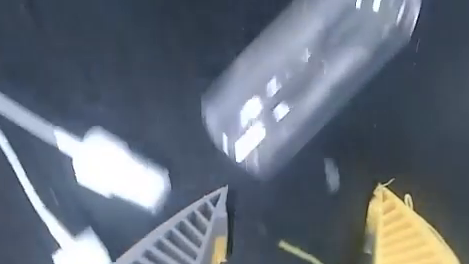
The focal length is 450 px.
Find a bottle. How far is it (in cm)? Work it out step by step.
Position in the image: (355, 16)
Opposite edges: (293, 3), (368, 78)
Size in pixels = √((368 − 293)² + (78 − 3)²) = 106 px
True size ≈ 5.0 cm
Distance from the camera = focal length × true size ÷ size in pixels = 450 × 5.0 ÷ 106 = 21.2 cm
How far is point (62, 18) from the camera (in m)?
0.211
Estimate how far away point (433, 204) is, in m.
0.215
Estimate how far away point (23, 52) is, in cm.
21.4
